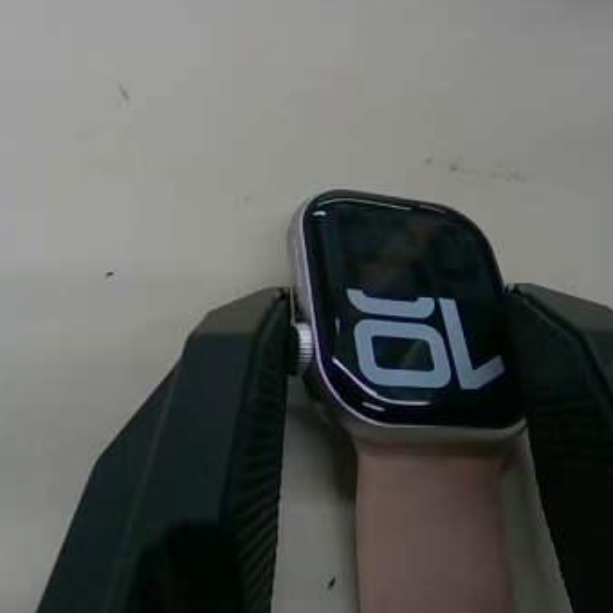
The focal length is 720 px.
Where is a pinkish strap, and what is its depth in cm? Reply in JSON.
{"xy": [439, 608], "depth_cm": 8.4}
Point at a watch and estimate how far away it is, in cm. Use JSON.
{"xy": [397, 289], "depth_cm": 10.1}
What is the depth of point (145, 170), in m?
0.128
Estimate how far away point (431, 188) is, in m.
0.134
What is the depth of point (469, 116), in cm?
14.6
